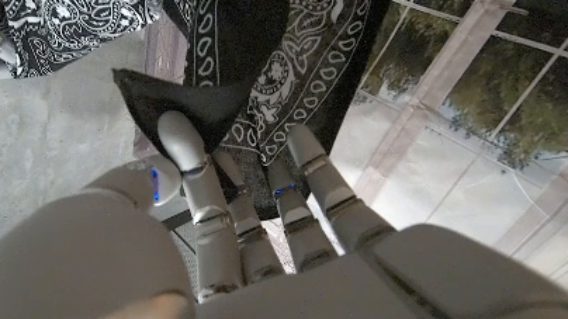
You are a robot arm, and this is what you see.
> the depth at the spot at column 477, row 44 in meters?
0.498
> The spot at column 380, row 51 — depth in meters?
0.560
> how far is it the spot at column 21, row 208 to the spot at column 556, row 219
Report lengths in meters.
1.242
> Distance of the spot at column 527, row 58 from the lens in meters?
0.470
> How far from the spot at column 380, row 51 is the spot at column 477, row 44 in meters?
0.124
> what depth is the spot at column 21, row 208 at
Report lengths in meters.
0.864
> From where the camera sits, does the spot at column 347, row 141 lie nearer than the spot at column 556, row 219? Answer yes or no.
No.
